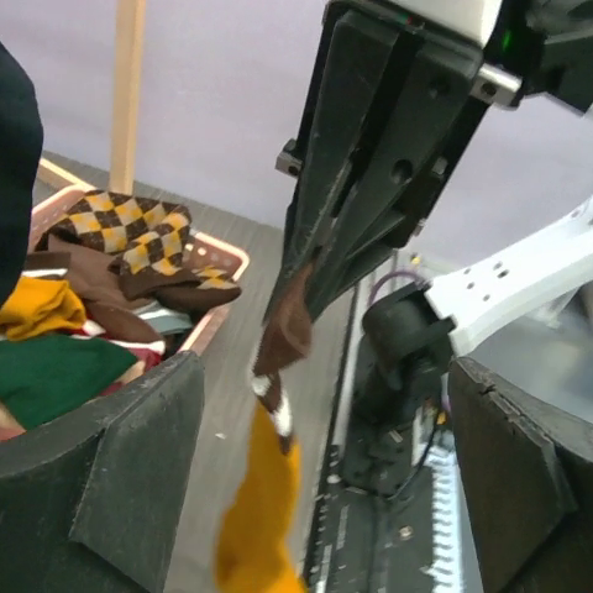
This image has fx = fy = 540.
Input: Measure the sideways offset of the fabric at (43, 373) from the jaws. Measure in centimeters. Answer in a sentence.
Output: Centering the tool tip on the fabric at (43, 373) calls for a sideways translation of 19.1 cm left.
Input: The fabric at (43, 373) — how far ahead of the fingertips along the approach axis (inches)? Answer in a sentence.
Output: The gripper's remaining advance to be level with the fabric at (43, 373) is 4.2 in.
